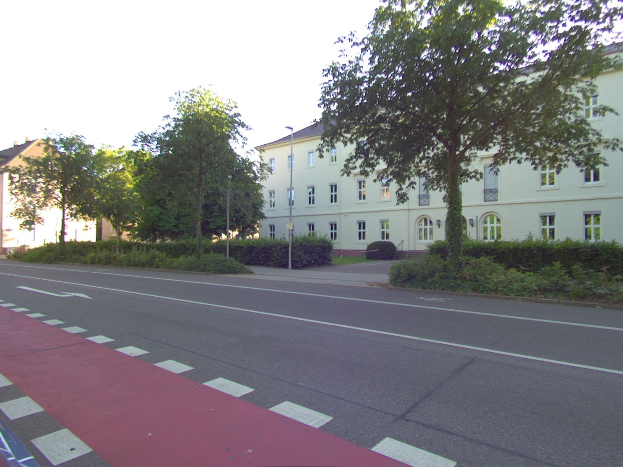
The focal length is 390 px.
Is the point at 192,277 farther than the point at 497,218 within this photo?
No

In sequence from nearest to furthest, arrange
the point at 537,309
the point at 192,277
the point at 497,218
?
the point at 537,309 < the point at 192,277 < the point at 497,218

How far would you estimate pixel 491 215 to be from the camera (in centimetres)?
3164

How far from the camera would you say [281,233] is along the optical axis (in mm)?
46104

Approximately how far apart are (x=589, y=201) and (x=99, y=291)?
3022cm

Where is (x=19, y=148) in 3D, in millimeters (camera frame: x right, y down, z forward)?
(-47685, -13429, 62199)

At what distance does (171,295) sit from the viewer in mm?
10836

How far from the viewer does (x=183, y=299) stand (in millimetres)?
10175

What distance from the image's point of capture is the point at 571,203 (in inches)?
1098

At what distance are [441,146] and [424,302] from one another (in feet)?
26.5

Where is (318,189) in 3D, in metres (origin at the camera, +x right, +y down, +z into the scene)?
(0.79, -4.74, 42.93)

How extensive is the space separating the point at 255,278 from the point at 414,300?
9371mm

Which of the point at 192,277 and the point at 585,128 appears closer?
the point at 585,128

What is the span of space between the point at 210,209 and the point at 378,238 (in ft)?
54.1

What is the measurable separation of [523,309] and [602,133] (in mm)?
5482

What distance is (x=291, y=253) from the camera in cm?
2409

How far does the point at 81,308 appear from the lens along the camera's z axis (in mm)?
8559

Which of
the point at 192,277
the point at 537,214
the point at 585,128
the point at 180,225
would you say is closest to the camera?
the point at 585,128

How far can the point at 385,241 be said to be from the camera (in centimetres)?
3732

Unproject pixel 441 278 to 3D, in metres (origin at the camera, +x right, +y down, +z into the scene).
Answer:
(4.20, 1.43, 12.66)

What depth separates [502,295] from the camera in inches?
449

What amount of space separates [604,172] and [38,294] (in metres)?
32.3

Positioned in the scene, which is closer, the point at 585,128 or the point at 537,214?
the point at 585,128
